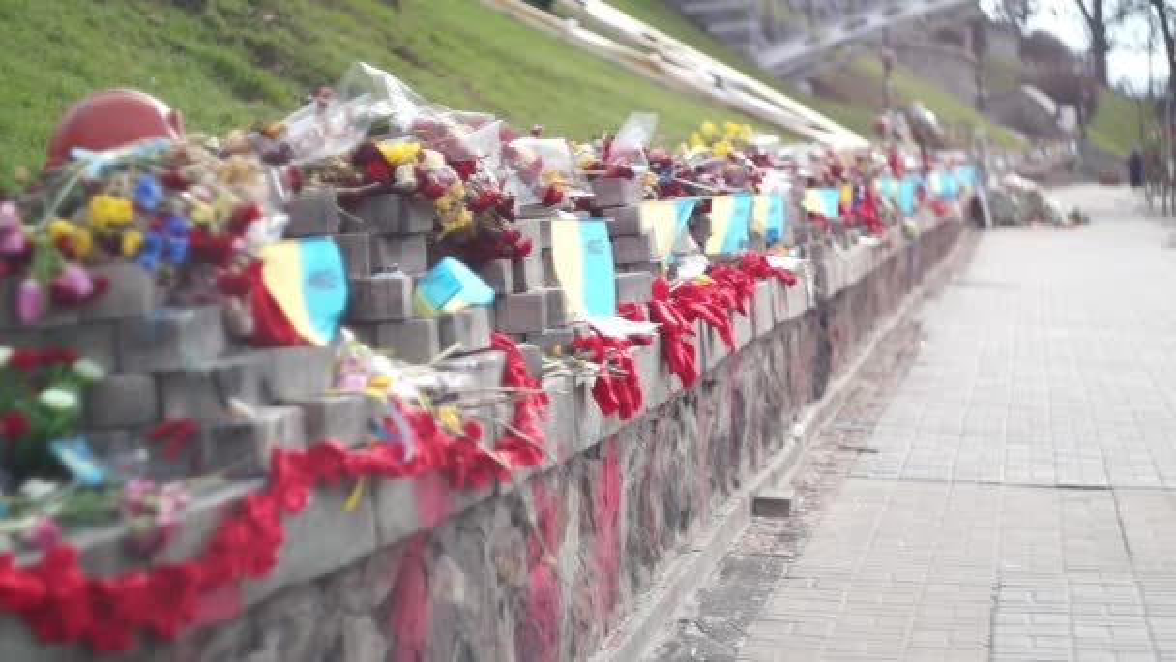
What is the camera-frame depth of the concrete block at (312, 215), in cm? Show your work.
Edges: (287, 211), (339, 211)
Real size parallel to the image plane ≈ 14.1 cm
Size in pixels = 339 − 287 = 52 px
Focal length ≈ 1830 px
Distance from the camera = focal length × real size / size in pixels = 1830 × 14.1 / 52 = 496.2 cm
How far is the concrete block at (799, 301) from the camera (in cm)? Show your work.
Edges: (799, 279), (797, 316)
Real size parallel to the image plane ≈ 23.2 cm
Size in pixels = √((799 − 797)² + (316 − 279)²) = 37 px
Distance from the camera = focal length × real size / size in pixels = 1830 × 23.2 / 37 = 1147.5 cm
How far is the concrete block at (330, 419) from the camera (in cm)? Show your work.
Edges: (296, 404), (375, 404)
Real size parallel to the image plane ≈ 18.9 cm
Size in pixels = 375 − 296 = 79 px
Distance from the camera = focal length × real size / size in pixels = 1830 × 18.9 / 79 = 437.8 cm
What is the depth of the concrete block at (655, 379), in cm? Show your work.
Edges: (637, 348), (662, 402)
Real size parallel to the image plane ≈ 23.5 cm
Size in pixels = √((662 − 637)² + (402 − 348)²) = 60 px
Distance from the camera = focal length × real size / size in pixels = 1830 × 23.5 / 60 = 716.8 cm
